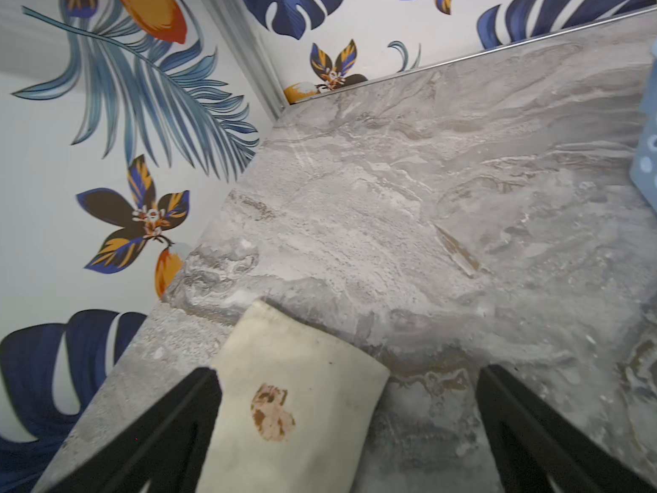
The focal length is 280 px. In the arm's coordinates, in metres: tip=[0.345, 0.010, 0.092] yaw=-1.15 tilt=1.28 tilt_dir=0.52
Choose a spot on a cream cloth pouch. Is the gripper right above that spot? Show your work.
Cream cloth pouch: at (295, 407)
Where the gripper would land: (398, 439)
Error right in the picture ≈ -0.058 m
Error up in the picture ≈ 0.017 m
Picture right, in the arm's axes = (cos(yaw), sin(yaw)) = (cos(-1.15), sin(-1.15)) = (0.408, -0.913)
Picture up, in the arm's axes = (-sin(yaw), cos(yaw)) = (0.913, 0.408)
Move = error right × picture right + error up × picture up = -0.058 × (0.408, -0.913) + 0.017 × (0.913, 0.408) = (-0.008, 0.060) m
Goal = tip + move = (0.345, 0.010) + (-0.008, 0.060) = (0.337, 0.070) m
Length of the move = √((-0.008)² + 0.060²) = 0.061 m
Lined up (within 0.02 m)? 0.061 ≥ 0.02, so no
